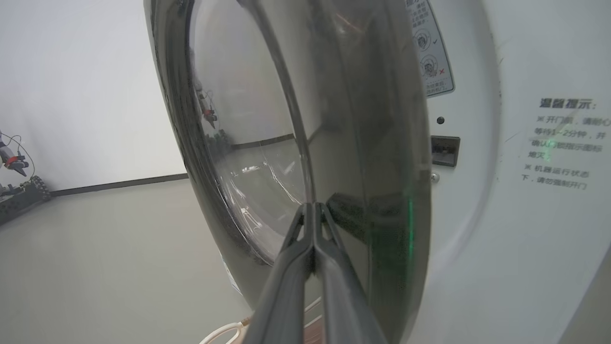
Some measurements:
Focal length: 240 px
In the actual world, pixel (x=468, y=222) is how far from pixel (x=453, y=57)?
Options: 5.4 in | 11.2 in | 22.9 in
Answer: 5.4 in
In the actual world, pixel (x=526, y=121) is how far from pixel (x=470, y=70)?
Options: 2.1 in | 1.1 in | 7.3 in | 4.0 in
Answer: 2.1 in
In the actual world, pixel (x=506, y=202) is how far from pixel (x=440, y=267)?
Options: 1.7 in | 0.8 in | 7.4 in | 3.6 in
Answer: 3.6 in
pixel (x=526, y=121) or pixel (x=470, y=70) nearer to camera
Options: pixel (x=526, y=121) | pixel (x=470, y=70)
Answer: pixel (x=526, y=121)
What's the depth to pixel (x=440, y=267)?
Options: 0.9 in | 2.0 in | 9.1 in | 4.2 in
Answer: 9.1 in
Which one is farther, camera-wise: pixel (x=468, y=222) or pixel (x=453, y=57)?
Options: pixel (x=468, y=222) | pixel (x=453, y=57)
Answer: pixel (x=468, y=222)
